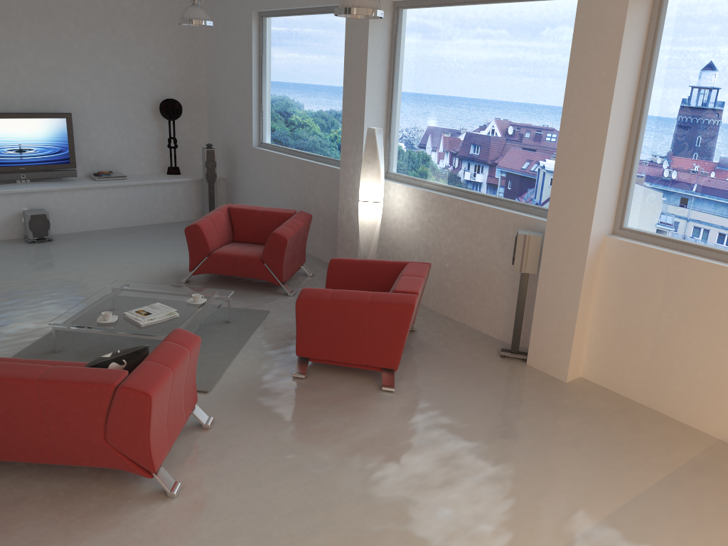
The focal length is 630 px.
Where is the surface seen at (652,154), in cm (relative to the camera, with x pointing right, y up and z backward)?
(210, 86, -458)

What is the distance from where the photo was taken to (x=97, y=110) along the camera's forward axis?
29.5ft

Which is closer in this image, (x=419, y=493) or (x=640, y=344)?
(x=419, y=493)

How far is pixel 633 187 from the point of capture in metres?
4.74

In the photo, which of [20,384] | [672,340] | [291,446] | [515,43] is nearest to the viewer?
[20,384]

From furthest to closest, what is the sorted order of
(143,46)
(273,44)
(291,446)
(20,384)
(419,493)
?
(143,46)
(273,44)
(291,446)
(419,493)
(20,384)

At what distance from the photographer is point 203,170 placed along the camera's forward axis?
9349mm

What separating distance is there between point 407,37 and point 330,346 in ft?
11.1

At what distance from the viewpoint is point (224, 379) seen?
4.85m

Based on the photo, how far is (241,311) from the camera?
6178mm

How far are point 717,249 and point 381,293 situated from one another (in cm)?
235

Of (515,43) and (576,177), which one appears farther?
(515,43)

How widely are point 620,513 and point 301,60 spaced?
636cm

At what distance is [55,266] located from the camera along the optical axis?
725cm

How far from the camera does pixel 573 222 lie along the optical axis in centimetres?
481

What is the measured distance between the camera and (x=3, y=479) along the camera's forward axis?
11.8 ft

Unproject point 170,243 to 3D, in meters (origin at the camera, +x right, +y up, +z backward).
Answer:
(-2.57, 0.39, -8.39)

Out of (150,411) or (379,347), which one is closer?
(150,411)

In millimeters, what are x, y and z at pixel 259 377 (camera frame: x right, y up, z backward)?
(-813, -813, -4919)

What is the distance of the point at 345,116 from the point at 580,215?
306cm

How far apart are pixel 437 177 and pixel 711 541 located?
398 centimetres

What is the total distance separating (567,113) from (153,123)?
6.82 meters

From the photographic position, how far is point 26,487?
3530 mm
